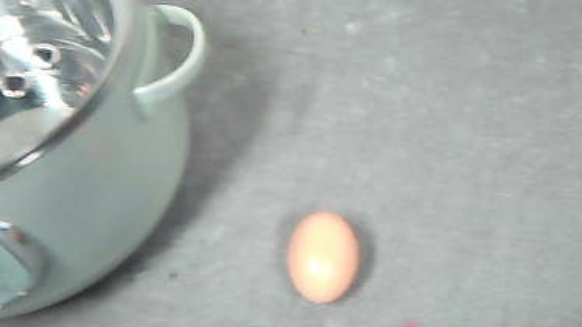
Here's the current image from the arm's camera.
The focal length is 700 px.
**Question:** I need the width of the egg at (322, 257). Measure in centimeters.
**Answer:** 4.4 cm.

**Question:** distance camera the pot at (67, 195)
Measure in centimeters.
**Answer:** 37.7 cm.

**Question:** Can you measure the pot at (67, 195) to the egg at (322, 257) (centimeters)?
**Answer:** 14.8 cm.

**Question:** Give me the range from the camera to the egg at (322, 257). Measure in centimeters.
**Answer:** 41.6 cm.

